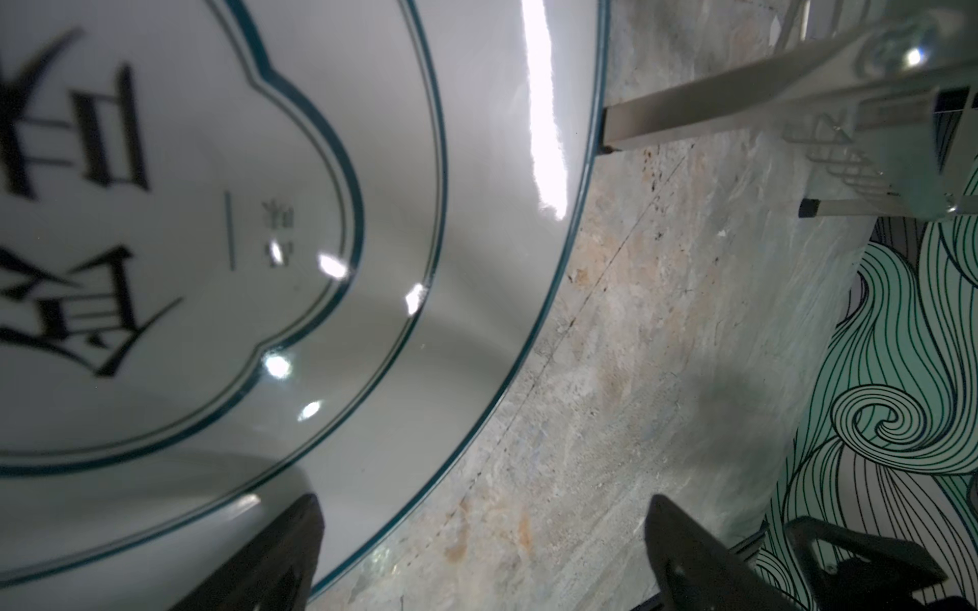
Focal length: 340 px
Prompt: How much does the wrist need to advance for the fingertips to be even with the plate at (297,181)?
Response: About 2.5 cm.

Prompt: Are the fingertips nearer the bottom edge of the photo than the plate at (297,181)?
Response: Yes.

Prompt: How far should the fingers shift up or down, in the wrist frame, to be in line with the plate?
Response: 7.8 cm up.

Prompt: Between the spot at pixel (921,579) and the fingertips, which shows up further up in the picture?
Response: The fingertips.

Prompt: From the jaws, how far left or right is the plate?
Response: 4.3 cm left.

